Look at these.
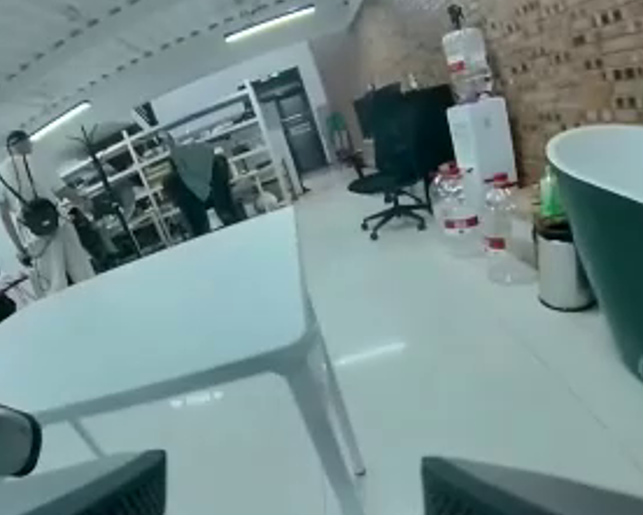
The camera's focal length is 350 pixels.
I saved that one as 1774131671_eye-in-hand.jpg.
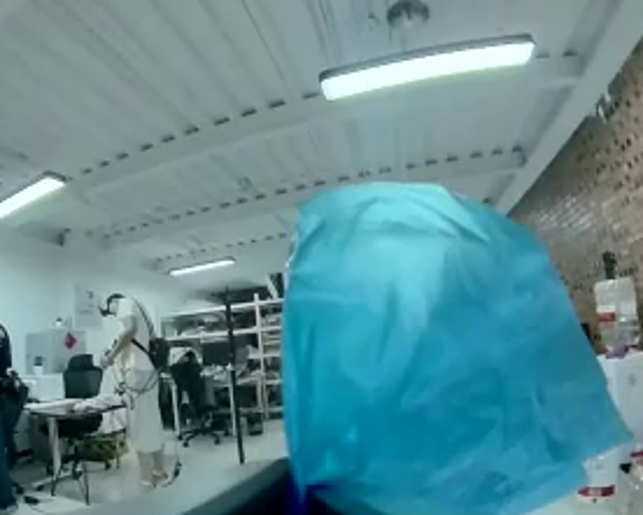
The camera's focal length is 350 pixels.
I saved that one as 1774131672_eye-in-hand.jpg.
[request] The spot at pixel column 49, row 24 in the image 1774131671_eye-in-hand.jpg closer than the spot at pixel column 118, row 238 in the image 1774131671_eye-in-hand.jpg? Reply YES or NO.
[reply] YES
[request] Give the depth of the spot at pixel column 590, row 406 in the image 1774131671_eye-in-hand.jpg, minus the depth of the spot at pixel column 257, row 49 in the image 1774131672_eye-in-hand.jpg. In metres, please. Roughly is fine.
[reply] -1.1
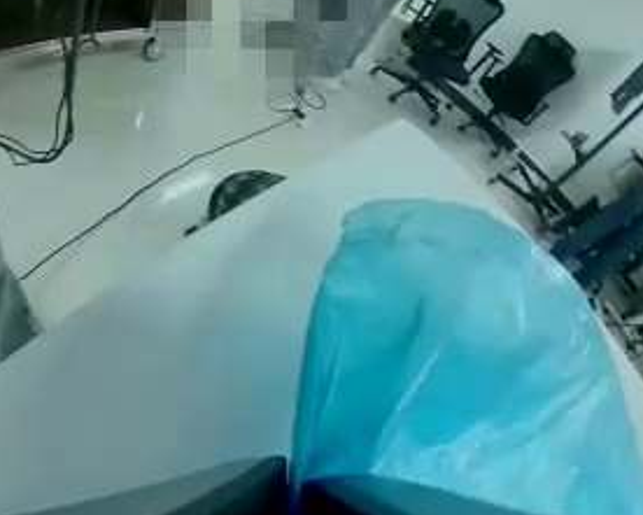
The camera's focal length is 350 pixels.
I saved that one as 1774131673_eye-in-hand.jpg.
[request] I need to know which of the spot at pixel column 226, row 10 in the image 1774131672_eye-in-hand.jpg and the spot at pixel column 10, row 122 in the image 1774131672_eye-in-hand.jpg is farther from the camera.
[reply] spot at pixel column 10, row 122 in the image 1774131672_eye-in-hand.jpg
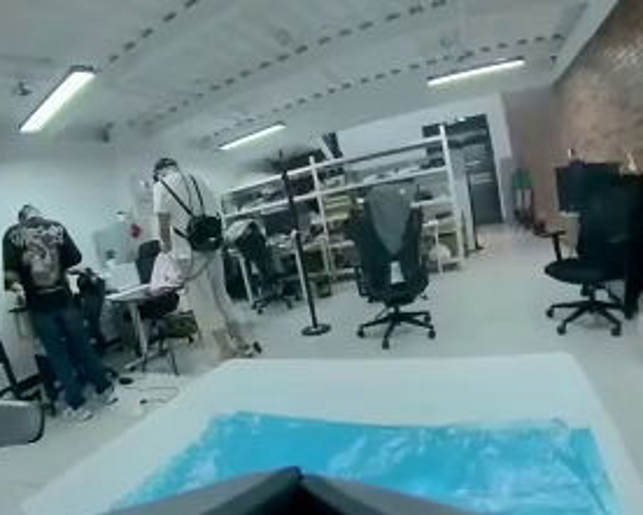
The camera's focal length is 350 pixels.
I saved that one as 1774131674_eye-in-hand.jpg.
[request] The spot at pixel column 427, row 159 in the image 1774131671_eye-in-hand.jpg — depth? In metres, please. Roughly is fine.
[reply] 2.6
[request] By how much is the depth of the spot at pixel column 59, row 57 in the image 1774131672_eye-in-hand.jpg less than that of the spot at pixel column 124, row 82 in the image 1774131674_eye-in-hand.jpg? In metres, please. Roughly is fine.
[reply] 1.2
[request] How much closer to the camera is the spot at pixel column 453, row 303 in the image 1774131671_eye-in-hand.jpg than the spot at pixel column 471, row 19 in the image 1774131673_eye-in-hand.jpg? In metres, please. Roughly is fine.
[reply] 0.7
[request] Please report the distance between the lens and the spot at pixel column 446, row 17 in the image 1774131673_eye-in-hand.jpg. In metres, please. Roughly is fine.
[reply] 2.2
